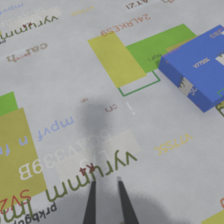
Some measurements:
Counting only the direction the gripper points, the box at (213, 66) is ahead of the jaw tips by 6.2 cm.
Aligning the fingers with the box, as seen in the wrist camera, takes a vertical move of 9.0 cm up.
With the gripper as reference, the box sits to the right.
